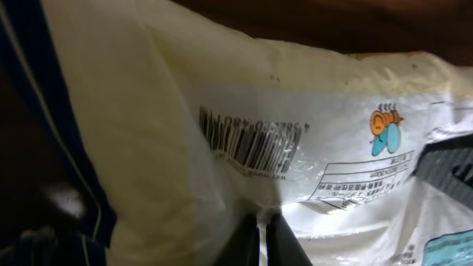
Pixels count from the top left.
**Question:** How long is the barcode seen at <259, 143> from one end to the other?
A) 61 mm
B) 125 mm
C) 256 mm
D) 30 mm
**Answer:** D) 30 mm

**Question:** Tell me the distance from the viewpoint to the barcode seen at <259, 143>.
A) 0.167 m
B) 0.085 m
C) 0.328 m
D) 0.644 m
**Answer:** B) 0.085 m

